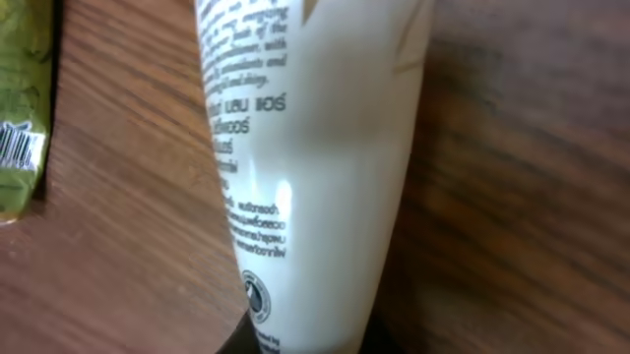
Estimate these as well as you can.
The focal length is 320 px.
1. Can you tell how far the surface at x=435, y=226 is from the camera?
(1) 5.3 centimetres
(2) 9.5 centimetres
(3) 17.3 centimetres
2
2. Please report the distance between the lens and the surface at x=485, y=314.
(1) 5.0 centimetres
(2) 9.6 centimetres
2
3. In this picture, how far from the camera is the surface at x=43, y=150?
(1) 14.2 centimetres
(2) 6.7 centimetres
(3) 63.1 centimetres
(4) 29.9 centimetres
1
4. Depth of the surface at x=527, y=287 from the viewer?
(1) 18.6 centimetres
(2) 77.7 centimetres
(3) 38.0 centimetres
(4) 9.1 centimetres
4
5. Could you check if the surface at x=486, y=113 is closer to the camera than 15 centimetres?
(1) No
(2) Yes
2
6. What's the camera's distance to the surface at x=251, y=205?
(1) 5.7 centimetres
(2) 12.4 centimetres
1
